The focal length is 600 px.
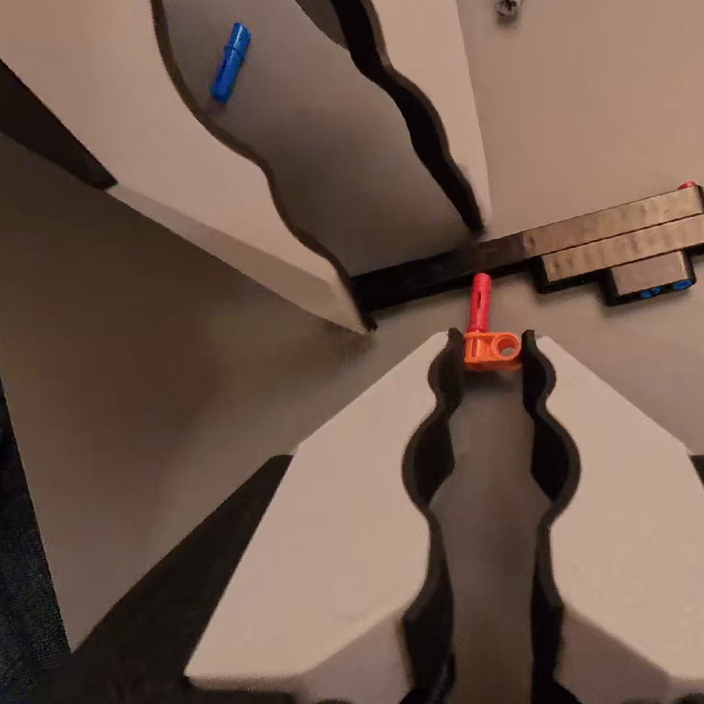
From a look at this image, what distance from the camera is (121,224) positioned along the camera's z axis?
20.6cm

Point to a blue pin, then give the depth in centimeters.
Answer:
(229, 62), 20.0 centimeters

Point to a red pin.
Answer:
(480, 300)

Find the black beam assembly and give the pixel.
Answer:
(651, 227)

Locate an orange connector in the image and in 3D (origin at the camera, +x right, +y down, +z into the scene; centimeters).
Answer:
(491,349), at (3.6, 0.0, 14.3)

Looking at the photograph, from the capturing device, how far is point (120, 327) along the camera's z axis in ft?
0.643

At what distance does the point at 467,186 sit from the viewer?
0.143 metres

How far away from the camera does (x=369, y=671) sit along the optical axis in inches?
2.60

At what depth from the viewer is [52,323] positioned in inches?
8.06

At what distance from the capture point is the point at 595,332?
14.4cm

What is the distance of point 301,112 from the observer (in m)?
0.194
